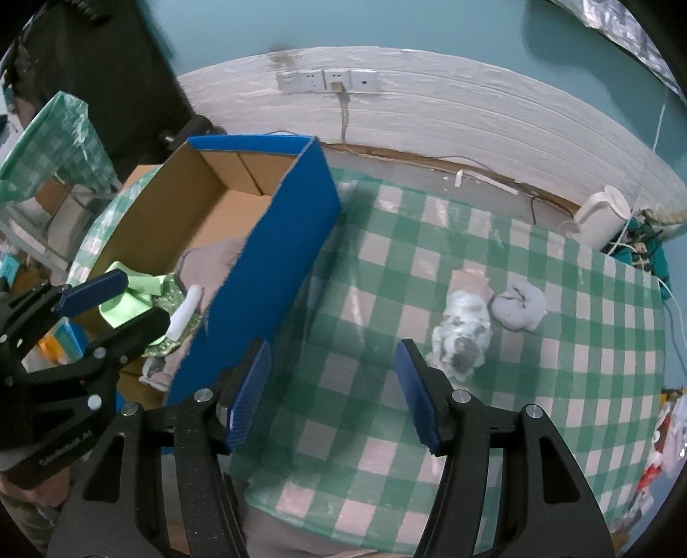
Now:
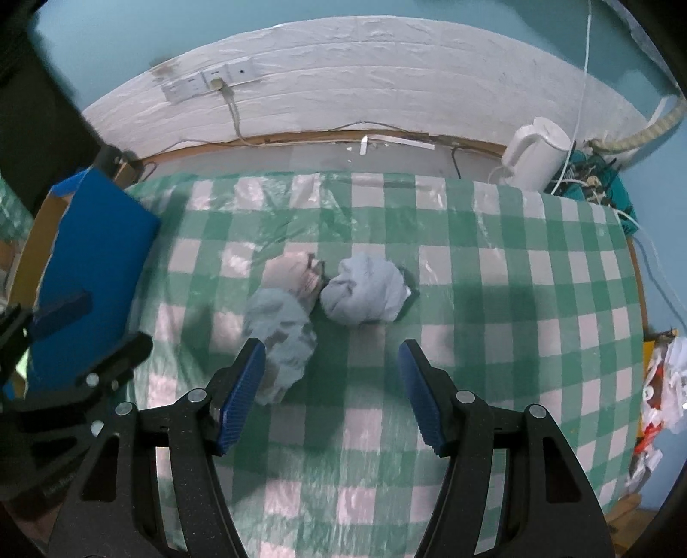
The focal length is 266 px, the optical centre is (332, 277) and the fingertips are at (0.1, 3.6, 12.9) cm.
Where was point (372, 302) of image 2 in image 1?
[533, 315]
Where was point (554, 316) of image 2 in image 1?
[611, 347]
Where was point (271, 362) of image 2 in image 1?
[477, 347]
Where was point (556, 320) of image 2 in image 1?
[612, 350]
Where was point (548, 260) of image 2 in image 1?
[612, 307]
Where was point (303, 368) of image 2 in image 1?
[484, 356]
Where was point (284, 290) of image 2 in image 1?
[479, 296]
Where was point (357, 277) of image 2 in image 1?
[531, 296]
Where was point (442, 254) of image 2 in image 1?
[557, 291]
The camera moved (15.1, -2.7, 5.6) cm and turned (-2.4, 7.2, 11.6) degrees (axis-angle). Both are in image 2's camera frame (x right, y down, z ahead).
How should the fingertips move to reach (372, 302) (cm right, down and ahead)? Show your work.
Same point in image 1: (533, 315)
Lens distortion: too large to triangulate
Depth by eye ≈ 18.1 cm
Right of the camera = (x - centre x) · depth / focal length = (372 - 332) · 18.1 / 266 = 2.7 cm
Down from the camera = (y - centre y) · depth / focal length = (302 - 277) · 18.1 / 266 = 1.7 cm
From the fingertips = (right, down, depth) - fingertips = (2.7, 1.7, 18.1) - (0.1, 3.6, 12.9) = (2.6, -1.9, 5.2) cm
Between the fingers? no
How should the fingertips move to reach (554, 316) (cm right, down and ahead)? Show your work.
Same point in image 1: (611, 347)
Lens distortion: too large to triangulate
Depth by eye ≈ 18.9 cm
Right of the camera ≈ 21.7 cm
Down from the camera ≈ 3.8 cm
From the fingertips = (right, down, depth) - fingertips = (21.7, 3.8, 18.9) - (0.1, 3.6, 12.9) = (21.6, 0.2, 6.0) cm
Between the fingers? no
